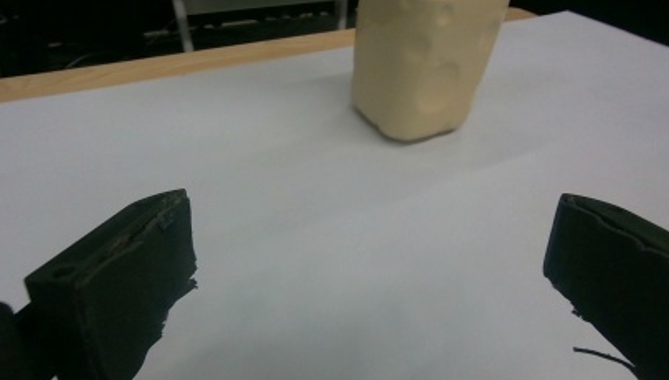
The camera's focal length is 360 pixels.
**What's the straight distance from the spot at 71,223 over to the spot at 207,151 in metres?**
~0.095 m.

**Please estimate how far the spot at 600,164 lies from the spot at 349,96. In metres, please.**
~0.215 m.

**What's the camera's distance to the spot at 600,164 in metres?**
~0.283 m.

**Tell me the distance from the viewpoint to the spot at 279,253. In metres, please.**
~0.201 m.

